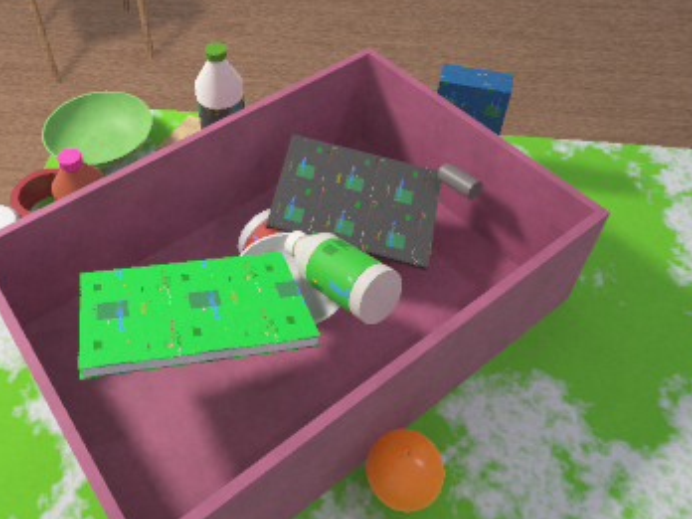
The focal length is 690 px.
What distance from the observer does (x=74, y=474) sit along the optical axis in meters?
0.76

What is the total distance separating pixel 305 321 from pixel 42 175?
0.51 m

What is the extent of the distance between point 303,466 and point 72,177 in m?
0.45

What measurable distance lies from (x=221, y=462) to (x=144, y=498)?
8.9 centimetres

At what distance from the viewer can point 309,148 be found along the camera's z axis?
0.91m

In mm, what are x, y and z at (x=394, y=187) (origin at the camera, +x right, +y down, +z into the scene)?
(63, -94, 907)

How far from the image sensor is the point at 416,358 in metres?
0.68

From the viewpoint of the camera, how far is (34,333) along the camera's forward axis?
856mm

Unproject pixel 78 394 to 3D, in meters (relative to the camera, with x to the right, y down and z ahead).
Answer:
(-0.317, 0.161, 0.811)

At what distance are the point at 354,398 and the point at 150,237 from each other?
407 millimetres

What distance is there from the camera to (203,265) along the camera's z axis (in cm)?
76.7

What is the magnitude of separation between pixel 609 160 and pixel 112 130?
0.79 m

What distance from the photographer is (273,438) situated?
0.80 meters

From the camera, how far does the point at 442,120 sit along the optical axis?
923 millimetres

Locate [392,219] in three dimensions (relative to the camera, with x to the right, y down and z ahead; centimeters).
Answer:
(5.9, -5.2, 88.8)

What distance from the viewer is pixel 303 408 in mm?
822

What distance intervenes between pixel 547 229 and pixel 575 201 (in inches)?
2.73

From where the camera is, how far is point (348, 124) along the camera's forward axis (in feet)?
3.45
